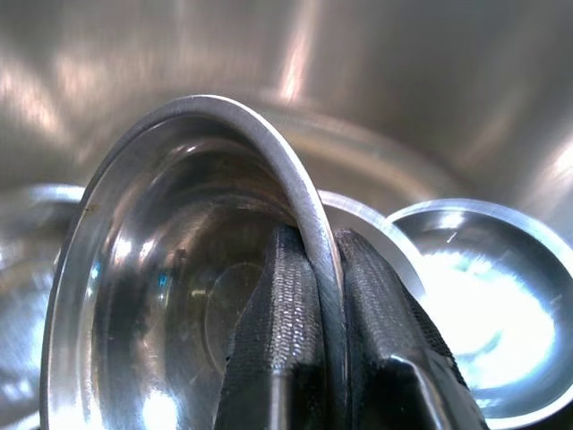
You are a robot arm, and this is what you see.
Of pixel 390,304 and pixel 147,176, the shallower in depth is pixel 390,304.
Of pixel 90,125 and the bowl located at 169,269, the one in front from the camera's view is the bowl located at 169,269.
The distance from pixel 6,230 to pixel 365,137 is 31.4 centimeters.
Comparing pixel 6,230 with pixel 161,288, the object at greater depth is pixel 6,230.
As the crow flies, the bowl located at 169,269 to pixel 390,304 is 12.4 centimeters.
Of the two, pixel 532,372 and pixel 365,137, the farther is pixel 365,137.
